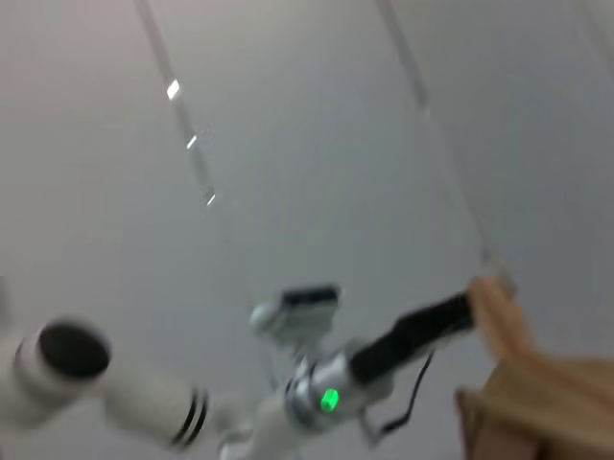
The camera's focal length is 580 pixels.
Does the spot at pixel (481, 187) sit beyond the 40 centimetres mark from the camera? True or false?

True.

Let me know whether the spot at pixel (266, 202) is farther from the camera than 42 centimetres. True or false?

True.

Tell me the distance between the camera and the spot at pixel (182, 35). [cm]

99.0

Along the viewing direction, how far away is the spot at pixel (237, 368)? [cm]

91.1

From the viewpoint of this shot, is the spot at pixel (26, 198) under 200 centimetres away? True or false?

True.

Could you check if the spot at pixel (159, 122) is closer to the camera than 64 centimetres? True or false?

False.

depth from camera for the spot at pixel (236, 355)
[cm]

91.4

